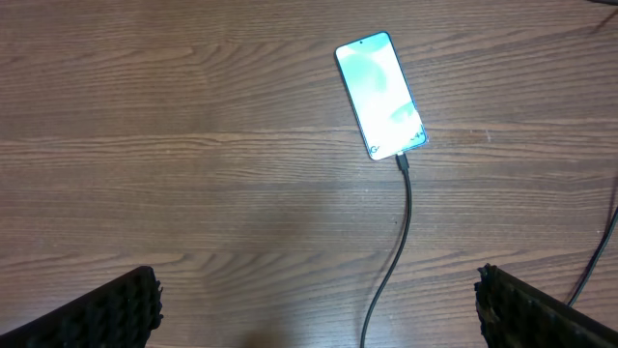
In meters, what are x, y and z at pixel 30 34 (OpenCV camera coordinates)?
(-0.407, -0.204, 0.454)

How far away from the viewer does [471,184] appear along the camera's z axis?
0.397 m

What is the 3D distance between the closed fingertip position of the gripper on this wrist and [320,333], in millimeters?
349

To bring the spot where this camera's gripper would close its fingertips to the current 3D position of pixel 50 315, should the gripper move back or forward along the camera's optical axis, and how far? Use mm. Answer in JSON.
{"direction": "back", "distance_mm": 29}

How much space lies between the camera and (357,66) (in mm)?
407

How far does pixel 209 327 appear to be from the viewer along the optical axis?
0.412 metres

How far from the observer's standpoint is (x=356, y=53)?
0.407 metres

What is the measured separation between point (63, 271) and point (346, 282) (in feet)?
1.279

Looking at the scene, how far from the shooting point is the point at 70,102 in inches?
17.43

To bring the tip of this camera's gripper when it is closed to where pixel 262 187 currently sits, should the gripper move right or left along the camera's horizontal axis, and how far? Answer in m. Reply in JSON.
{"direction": "left", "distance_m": 0.062}

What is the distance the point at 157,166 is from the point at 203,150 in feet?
0.222

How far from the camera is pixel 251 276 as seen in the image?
1.348 feet

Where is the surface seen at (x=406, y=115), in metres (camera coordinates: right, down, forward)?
(0.122, -0.075, 0.399)

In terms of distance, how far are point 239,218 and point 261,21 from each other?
270 mm

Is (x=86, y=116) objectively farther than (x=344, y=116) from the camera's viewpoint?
Yes

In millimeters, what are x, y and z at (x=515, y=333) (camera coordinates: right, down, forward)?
(47, 37, 72)

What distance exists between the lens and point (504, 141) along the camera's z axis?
39.7 cm

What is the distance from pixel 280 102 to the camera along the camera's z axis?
0.420m

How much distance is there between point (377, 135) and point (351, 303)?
0.215 metres

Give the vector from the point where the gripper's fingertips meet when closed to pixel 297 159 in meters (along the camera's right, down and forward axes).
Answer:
(-0.015, -0.054, 0.319)

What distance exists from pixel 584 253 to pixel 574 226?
0.114ft

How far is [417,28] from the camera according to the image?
0.414m

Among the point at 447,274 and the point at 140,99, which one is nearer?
the point at 447,274

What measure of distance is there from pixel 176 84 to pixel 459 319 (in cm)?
48.3
